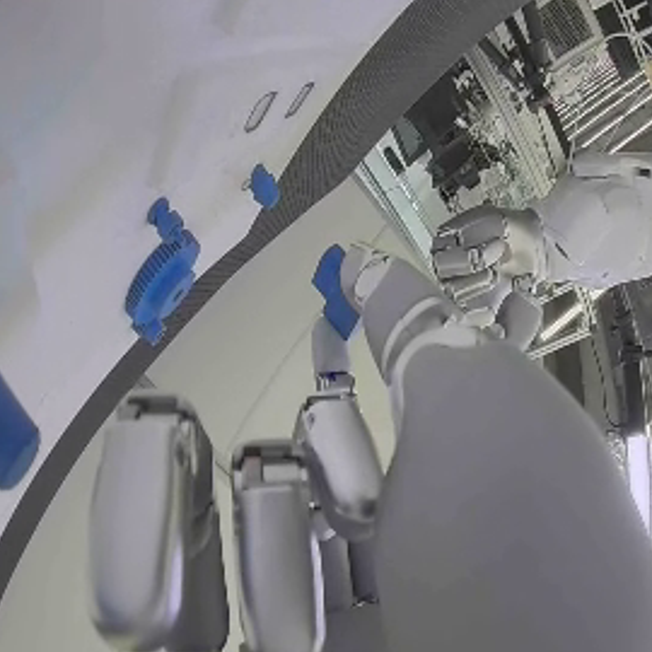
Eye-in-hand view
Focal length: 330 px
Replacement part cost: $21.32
Estimate how far from the lens the point at column 160, row 269 is. Answer in a sentence. Answer: The point at column 160, row 269 appears at a camera distance of 7.4 in.
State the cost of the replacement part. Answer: The replacement part costs $21.32.
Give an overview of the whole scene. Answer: A grey and silver robotic hand in the foreground pinches a small blue piece, while another robotic hand is visible to the right. Several blue parts, including one with a ridged edge, rest on a whitish surface with a dark grey textured border. Metal framing, cables and bright lights fill the background at the upper right.
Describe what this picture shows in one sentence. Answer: A robotic hand holds a small blue object between its fingers, near a pale surface where other blue parts are lying and a second robotic hand is visible.
Taking depth into account, what's the distance between the point at column 160, row 269 and the surface at column 290, row 71? Answer in a sentence. Answer: Taking depth into account, the point at column 160, row 269 and the surface at column 290, row 71 are 4.4 in apart.
